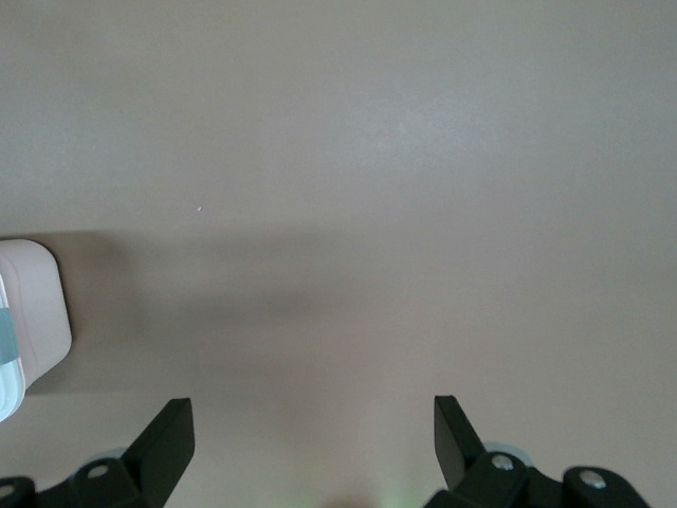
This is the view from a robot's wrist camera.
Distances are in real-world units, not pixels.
Input: Measure the straight-line distance from pixel (659,157) to pixel (451,199).
Output: approx. 290 mm
Input: Which is closer: pixel (659,157), pixel (556,443)?
Output: pixel (659,157)
Input: What's the spatial distance between pixel (253,374) and pixel (556,443)?
Output: approx. 496 mm
